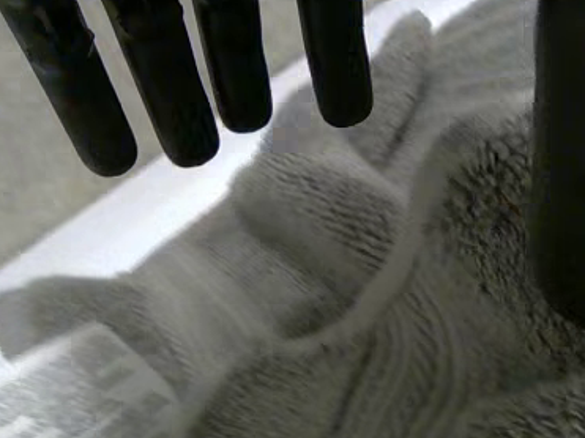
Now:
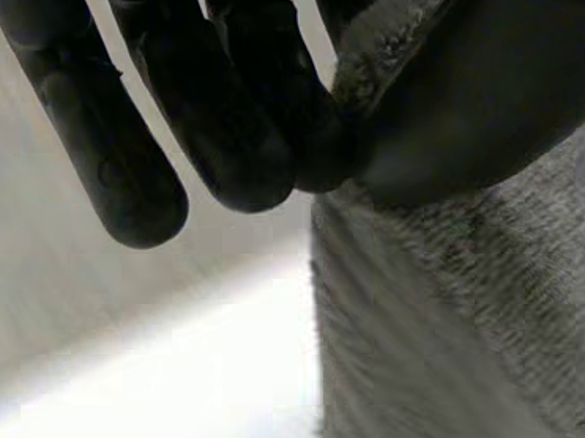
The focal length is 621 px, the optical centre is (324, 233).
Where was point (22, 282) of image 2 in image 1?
out of view
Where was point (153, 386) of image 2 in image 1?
out of view
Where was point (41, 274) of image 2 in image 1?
out of view
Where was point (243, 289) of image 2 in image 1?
out of view
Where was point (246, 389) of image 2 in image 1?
out of view
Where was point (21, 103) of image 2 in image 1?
out of view
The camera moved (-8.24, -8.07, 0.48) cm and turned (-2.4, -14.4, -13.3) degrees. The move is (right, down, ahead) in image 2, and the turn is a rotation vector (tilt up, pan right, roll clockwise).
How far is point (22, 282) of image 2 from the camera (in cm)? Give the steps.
Same point in image 1: out of view, so can't triangulate
Depth by eye ≈ 51.7 cm
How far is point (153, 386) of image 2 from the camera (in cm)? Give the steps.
Same point in image 1: out of view, so can't triangulate
Depth by eye ≈ 48.0 cm
